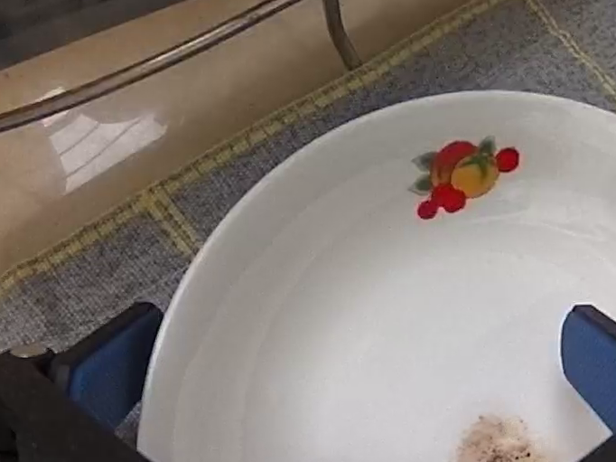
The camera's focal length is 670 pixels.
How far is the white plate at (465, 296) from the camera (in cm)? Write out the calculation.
Actual size ~ 8.4 cm
Opposite edges: (369, 114), (490, 417)
Apparent size = sqrt((490 - 369)**2 + (417 - 114)**2) = 326 px
Distance from the camera = focal length * actual size / apparent size = 670 * 8.4 / 326 = 17.3 cm
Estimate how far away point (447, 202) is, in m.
0.181
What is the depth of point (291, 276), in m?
0.159
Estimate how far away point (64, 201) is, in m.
0.170
